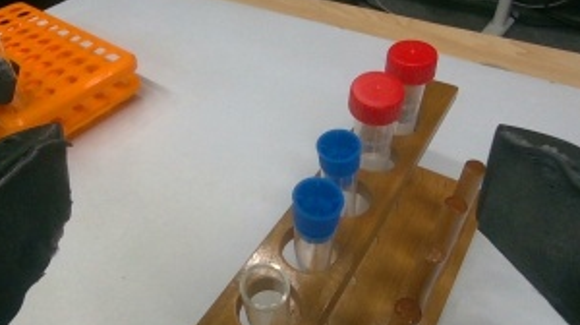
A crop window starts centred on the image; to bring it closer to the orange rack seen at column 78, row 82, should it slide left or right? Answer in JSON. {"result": "left"}
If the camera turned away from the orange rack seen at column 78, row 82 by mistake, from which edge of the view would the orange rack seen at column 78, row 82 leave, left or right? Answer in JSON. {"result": "left"}
